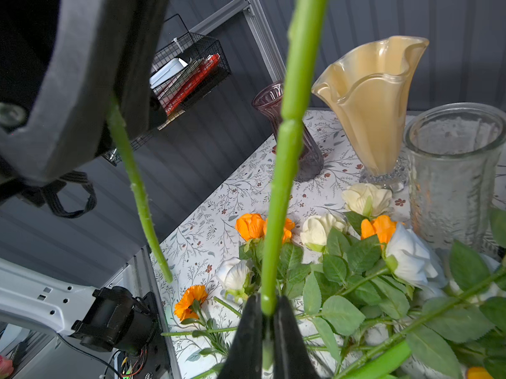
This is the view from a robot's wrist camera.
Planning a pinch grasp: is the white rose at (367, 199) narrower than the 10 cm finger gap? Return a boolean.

true

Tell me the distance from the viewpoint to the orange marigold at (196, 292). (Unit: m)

0.422 m

